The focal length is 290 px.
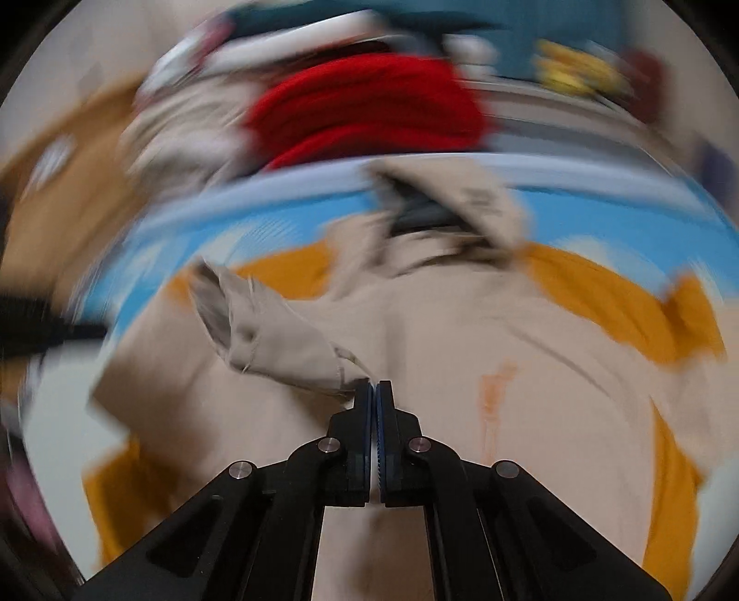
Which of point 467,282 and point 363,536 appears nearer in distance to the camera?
point 363,536

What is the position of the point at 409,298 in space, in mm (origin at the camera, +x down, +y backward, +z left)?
(-15, -275, -37)

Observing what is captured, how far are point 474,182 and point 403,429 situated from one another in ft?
1.011

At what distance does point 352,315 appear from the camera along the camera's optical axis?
0.858 feet

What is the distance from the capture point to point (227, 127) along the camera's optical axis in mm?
573

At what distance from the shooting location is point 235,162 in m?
0.601

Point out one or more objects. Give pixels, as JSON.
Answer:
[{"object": "beige sleeve", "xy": [276, 342]}]

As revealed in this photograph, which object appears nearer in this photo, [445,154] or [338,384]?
[338,384]

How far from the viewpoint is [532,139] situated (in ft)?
2.020

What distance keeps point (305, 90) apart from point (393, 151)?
245mm

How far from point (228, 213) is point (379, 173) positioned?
13.44 inches

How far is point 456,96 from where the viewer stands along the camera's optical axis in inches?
17.22

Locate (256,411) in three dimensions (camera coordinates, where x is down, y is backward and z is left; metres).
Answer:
(0.085, -0.224, 0.100)

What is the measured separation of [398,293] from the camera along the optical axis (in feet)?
0.917

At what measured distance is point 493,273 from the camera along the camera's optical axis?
26.9cm

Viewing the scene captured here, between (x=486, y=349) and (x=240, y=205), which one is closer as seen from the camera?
(x=486, y=349)

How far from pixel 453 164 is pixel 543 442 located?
1.132ft

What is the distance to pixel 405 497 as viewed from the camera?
64 millimetres
